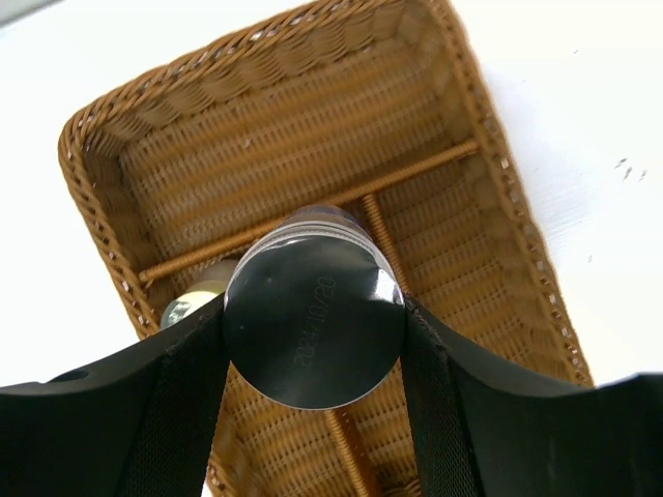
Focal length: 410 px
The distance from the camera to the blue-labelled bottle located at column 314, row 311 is 12 centimeters.
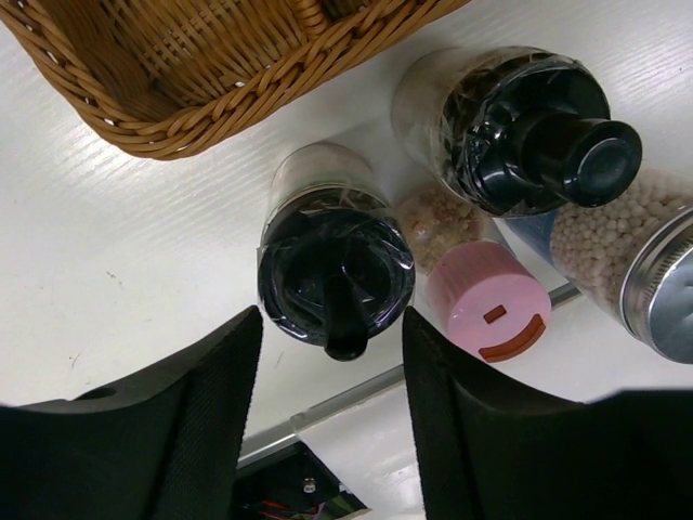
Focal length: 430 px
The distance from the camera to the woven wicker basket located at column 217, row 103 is 18 centimeters.
